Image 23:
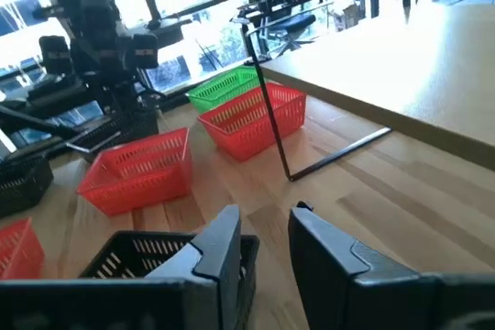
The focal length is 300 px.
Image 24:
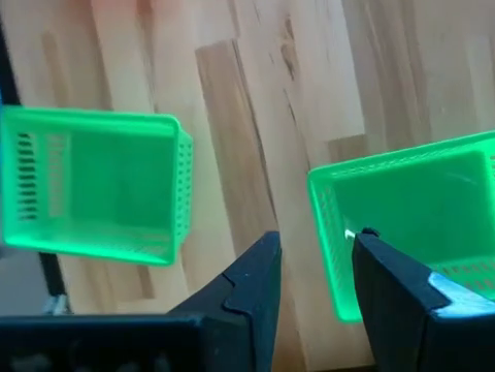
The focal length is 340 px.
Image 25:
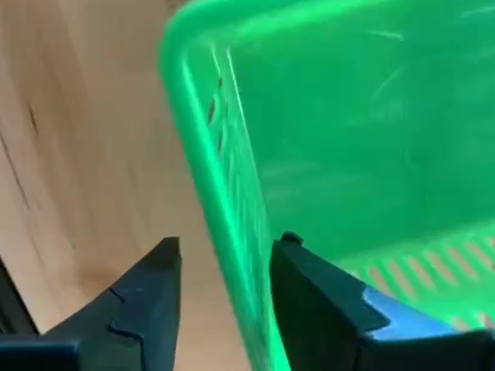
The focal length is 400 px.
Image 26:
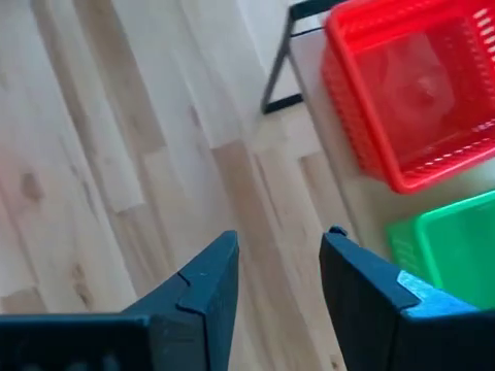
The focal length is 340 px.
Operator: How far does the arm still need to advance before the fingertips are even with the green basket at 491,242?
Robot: about 13.5 centimeters
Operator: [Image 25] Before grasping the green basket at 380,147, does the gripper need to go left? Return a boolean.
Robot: false
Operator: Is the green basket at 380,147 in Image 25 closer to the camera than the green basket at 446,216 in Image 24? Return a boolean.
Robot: true
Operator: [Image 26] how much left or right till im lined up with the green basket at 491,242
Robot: 18.1 centimeters right
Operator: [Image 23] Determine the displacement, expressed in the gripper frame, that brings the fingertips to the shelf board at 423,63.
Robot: 11.9 centimeters right; 5.0 centimeters up; 12.2 centimeters forward
